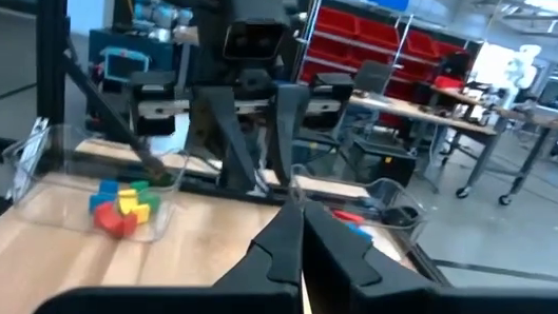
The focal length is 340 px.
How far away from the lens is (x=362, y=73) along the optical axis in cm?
363.7

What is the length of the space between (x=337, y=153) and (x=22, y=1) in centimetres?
435.3

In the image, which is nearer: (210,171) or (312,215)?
(312,215)

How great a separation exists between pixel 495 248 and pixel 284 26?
3098 mm

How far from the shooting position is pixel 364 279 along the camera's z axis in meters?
0.061

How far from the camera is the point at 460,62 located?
4083 mm

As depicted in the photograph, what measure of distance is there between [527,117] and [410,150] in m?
1.116

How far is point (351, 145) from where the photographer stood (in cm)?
276.5

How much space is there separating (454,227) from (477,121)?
1320 millimetres

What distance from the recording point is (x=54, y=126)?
0.611m

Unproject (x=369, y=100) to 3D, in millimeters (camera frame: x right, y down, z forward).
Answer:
(868, -542, 3319)

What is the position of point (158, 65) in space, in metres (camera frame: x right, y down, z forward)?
(-0.895, -0.678, 2.506)

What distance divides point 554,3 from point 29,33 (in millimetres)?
7069

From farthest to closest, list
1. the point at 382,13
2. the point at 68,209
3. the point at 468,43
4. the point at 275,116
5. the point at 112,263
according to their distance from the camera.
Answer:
the point at 468,43
the point at 382,13
the point at 68,209
the point at 112,263
the point at 275,116

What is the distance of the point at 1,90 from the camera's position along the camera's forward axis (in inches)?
112.25

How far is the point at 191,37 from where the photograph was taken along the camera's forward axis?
248.4cm

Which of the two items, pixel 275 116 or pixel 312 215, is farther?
pixel 275 116

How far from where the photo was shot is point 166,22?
8.128ft

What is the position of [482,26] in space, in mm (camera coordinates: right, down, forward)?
(2806, -1798, 4780)

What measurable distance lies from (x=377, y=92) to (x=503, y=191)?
196.7cm

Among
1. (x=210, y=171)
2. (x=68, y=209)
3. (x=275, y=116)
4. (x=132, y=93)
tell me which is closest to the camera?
(x=132, y=93)

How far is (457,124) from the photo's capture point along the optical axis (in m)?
3.421

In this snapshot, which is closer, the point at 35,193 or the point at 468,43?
the point at 35,193
